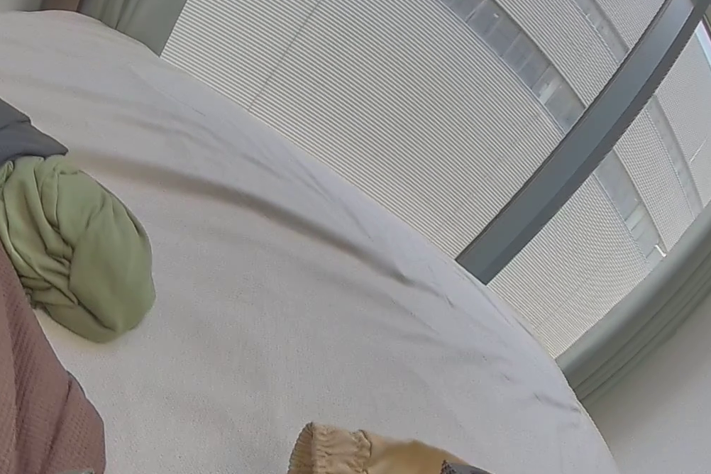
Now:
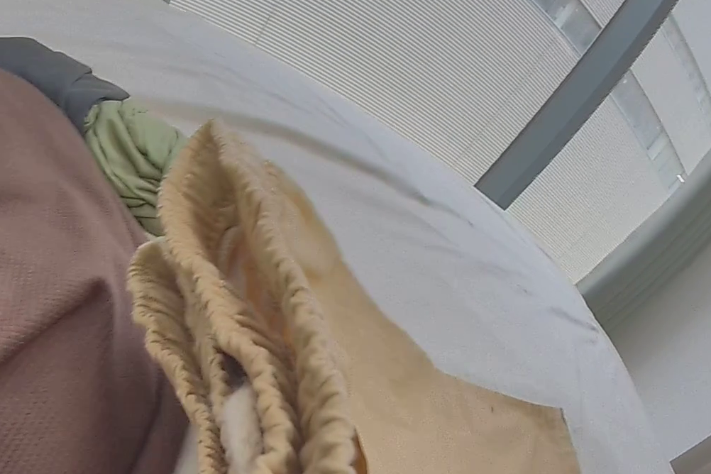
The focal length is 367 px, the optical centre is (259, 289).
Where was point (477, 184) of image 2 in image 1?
[459, 258]
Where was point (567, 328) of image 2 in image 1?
[549, 413]
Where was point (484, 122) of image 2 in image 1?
[467, 196]
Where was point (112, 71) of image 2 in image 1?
[62, 121]
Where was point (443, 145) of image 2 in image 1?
[426, 218]
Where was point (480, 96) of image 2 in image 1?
[465, 169]
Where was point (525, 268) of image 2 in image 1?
[507, 350]
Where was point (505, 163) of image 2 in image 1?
[488, 237]
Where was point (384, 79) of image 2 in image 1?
[370, 149]
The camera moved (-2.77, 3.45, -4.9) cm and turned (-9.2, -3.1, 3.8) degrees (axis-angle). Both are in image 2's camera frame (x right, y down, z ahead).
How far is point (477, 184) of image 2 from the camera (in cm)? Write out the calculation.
Same point in image 1: (459, 258)
Lens distortion: too large to triangulate
Estimated depth ≈ 131.7 cm
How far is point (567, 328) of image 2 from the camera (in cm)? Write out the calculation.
Same point in image 1: (549, 413)
Lens distortion: too large to triangulate
Estimated depth ≈ 65.1 cm
